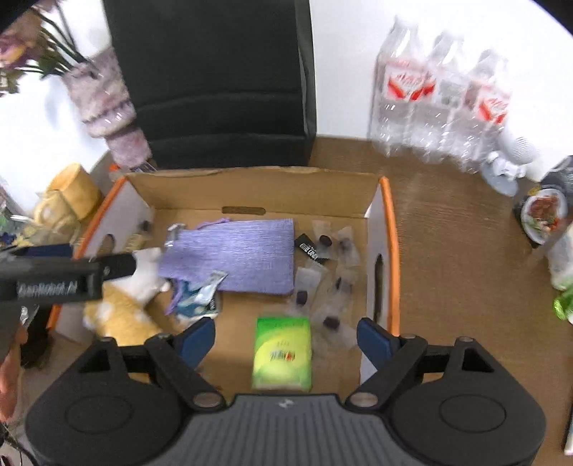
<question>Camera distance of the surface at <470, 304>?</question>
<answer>24.3cm</answer>
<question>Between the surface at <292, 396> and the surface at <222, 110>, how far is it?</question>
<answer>33.8cm</answer>
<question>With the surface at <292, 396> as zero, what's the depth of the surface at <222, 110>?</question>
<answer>23.9cm</answer>
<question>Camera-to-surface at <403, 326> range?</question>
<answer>24.2cm</answer>
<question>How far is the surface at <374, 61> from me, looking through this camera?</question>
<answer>28.8cm</answer>
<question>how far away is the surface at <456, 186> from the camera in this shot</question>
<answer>33.6cm</answer>
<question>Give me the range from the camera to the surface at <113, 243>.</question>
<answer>29.4cm</answer>
